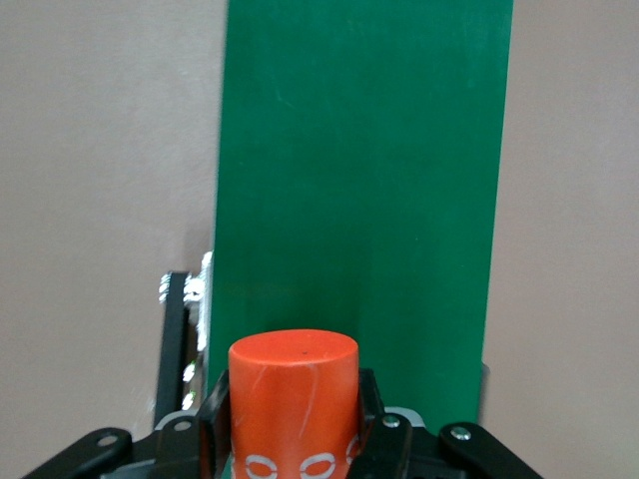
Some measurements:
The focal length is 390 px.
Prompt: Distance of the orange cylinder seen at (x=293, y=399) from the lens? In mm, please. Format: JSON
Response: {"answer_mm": 112}

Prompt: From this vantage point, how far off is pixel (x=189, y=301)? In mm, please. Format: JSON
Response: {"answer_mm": 215}

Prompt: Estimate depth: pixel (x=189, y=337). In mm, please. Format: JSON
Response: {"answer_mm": 211}

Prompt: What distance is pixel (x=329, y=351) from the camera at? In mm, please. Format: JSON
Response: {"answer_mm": 125}

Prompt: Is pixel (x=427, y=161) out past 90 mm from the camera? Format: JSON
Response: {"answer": true}

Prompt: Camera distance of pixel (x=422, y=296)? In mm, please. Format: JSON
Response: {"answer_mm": 207}

